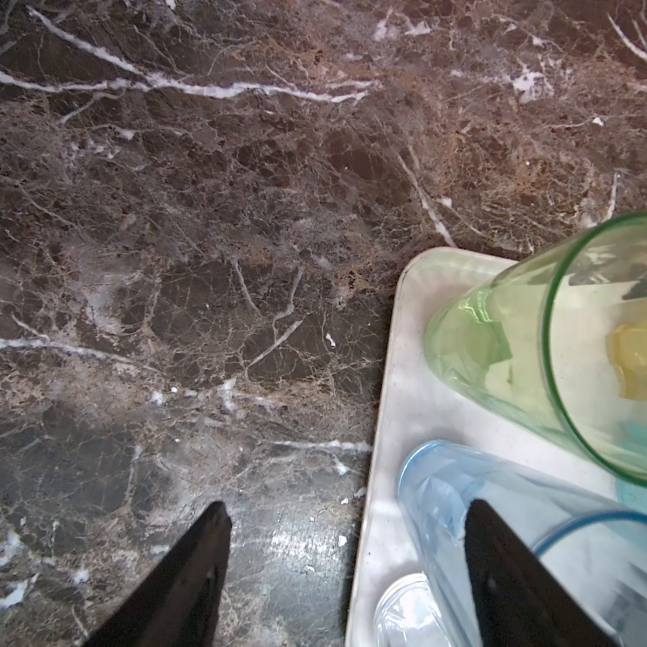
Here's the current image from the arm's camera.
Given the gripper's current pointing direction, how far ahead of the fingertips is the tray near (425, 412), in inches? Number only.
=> 5.2
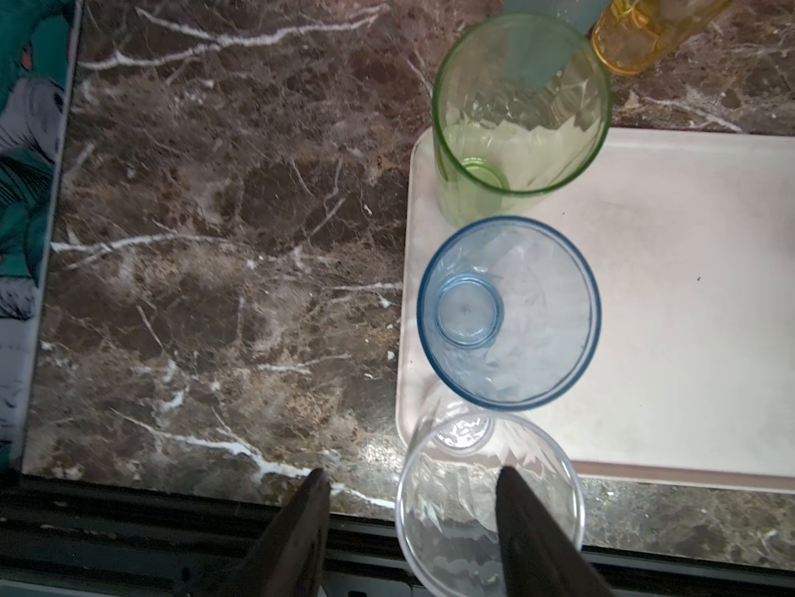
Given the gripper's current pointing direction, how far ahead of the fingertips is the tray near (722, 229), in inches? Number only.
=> 8.6
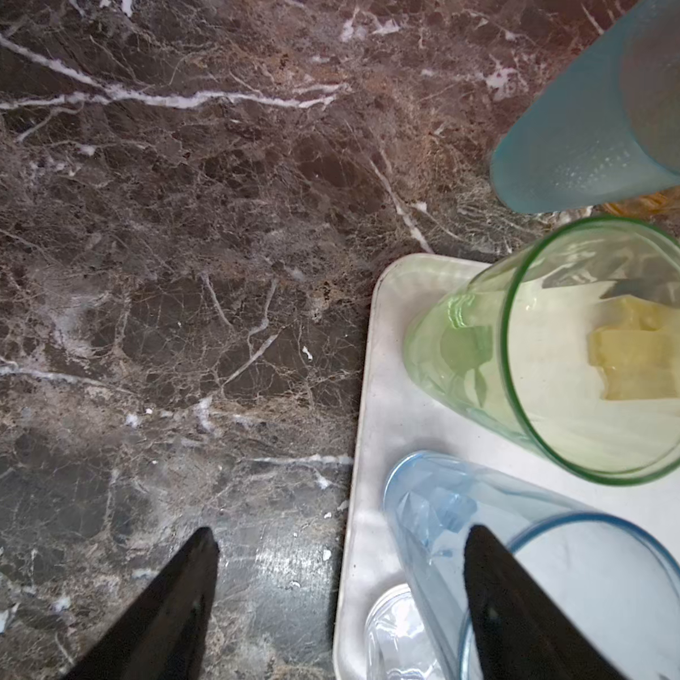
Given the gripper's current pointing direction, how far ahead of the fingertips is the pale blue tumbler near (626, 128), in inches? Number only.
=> 5.0
